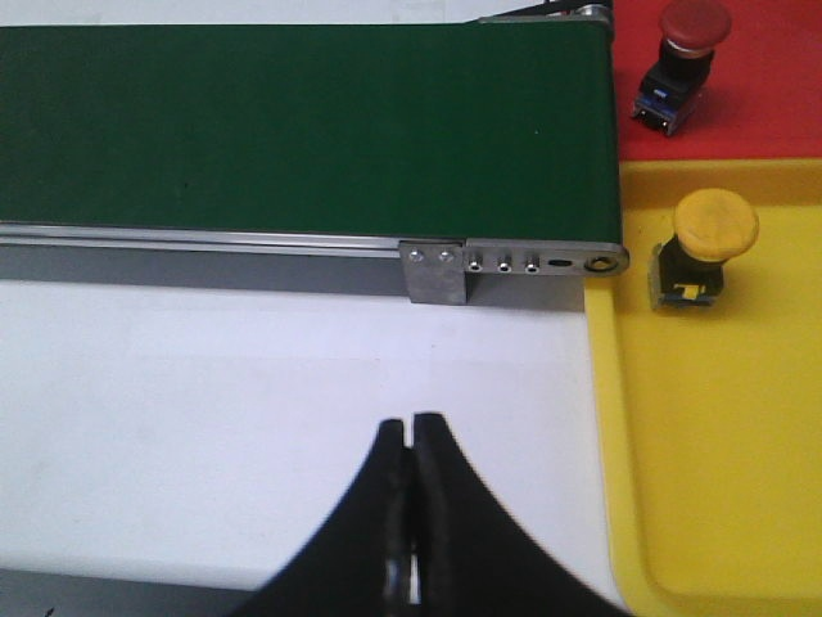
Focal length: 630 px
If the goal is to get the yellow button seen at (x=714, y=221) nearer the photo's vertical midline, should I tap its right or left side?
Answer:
Right.
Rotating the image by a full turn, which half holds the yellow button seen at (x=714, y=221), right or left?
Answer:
Right.
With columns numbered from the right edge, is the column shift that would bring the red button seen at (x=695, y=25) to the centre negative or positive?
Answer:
Positive.
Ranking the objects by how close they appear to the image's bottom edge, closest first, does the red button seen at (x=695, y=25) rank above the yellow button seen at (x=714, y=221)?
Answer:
No.
